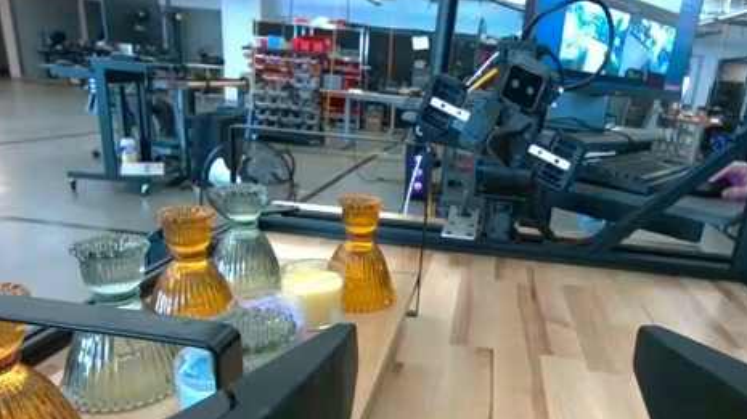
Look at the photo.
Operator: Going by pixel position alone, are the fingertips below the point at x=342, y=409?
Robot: No.
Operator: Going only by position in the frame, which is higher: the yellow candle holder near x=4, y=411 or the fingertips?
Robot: In the frame, the fingertips appear higher than the yellow candle holder near x=4, y=411.
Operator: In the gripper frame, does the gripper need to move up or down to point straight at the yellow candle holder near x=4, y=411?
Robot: You'd move down.
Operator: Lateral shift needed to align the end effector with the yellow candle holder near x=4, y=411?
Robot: 8.0 inches left or so.
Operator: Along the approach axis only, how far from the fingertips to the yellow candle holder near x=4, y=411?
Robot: Something like 3.5 inches.
